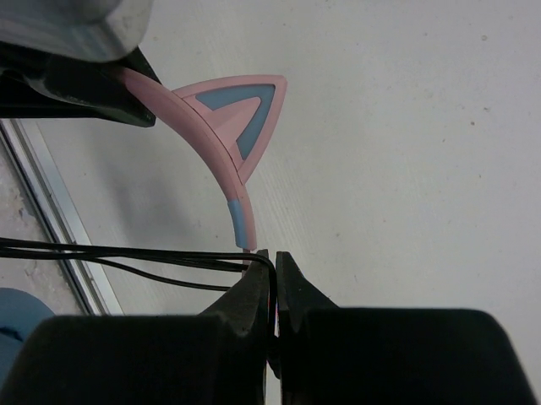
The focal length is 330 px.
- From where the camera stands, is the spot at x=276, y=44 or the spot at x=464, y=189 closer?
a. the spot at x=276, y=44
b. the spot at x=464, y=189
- a
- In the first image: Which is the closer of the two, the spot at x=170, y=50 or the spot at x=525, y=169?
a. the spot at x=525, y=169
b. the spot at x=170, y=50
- b
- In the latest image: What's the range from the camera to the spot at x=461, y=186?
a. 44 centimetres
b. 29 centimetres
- a
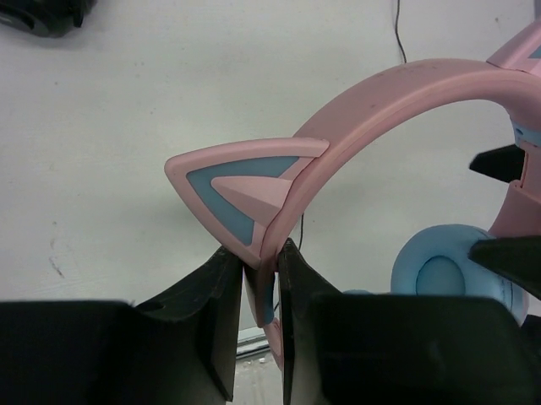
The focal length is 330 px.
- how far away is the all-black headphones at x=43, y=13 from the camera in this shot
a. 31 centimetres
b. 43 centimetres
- a
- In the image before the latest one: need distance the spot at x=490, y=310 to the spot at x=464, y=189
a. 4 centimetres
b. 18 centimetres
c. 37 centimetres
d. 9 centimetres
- b
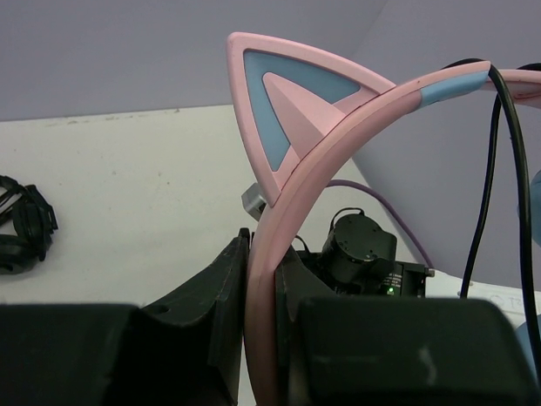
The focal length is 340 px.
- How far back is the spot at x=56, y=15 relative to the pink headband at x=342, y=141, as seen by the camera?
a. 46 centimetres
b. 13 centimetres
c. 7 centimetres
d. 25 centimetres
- a
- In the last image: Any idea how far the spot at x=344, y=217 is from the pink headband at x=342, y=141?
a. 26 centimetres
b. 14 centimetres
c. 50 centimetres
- a
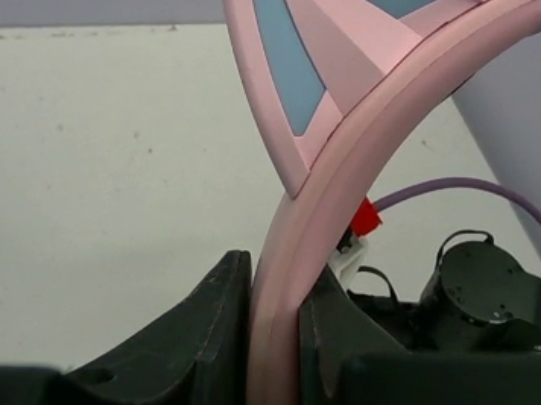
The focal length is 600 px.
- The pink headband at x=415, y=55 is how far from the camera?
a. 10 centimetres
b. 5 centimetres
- a
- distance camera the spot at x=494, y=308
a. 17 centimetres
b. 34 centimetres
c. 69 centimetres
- b
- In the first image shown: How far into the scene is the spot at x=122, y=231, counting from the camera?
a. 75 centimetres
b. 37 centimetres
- b
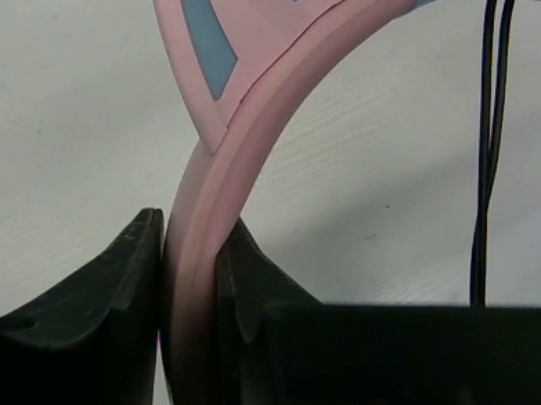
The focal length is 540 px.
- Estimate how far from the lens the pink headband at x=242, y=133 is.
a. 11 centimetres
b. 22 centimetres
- a
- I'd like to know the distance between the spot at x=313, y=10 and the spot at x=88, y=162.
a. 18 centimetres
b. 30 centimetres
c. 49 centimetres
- b
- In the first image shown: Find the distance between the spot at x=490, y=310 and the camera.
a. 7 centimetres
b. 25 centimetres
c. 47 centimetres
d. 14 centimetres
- c
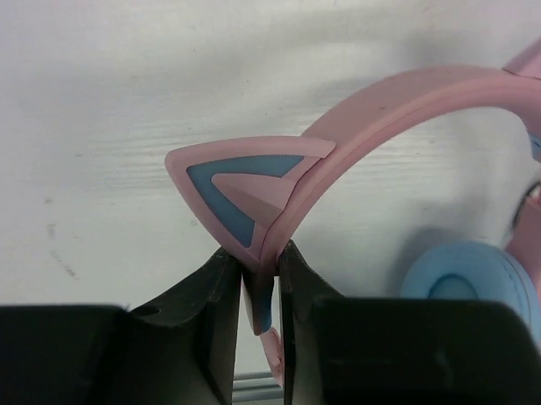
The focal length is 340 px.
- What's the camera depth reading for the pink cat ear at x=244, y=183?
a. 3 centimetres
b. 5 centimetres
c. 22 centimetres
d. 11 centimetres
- d
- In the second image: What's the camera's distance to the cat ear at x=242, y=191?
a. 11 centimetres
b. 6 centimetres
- a
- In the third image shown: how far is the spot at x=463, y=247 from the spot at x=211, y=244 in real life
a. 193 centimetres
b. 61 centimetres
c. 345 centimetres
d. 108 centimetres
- b
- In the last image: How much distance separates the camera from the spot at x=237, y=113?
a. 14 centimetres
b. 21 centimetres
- b
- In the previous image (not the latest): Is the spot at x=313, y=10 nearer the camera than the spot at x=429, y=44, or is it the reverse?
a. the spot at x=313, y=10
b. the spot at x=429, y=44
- a
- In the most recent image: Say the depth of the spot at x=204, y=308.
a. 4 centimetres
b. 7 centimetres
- b
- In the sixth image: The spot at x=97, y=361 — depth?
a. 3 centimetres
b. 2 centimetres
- a
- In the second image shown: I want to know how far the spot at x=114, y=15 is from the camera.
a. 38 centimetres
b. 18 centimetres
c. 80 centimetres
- a
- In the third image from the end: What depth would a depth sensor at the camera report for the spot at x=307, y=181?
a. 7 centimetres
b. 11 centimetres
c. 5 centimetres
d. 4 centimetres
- b
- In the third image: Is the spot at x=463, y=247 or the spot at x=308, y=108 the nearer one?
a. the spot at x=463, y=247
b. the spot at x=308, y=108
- b
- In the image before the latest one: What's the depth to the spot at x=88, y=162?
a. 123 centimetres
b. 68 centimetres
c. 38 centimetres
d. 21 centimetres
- c
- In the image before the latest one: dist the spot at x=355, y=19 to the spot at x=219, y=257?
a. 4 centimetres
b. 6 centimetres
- b
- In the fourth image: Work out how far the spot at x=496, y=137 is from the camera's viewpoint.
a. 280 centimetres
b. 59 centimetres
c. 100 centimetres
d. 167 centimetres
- c
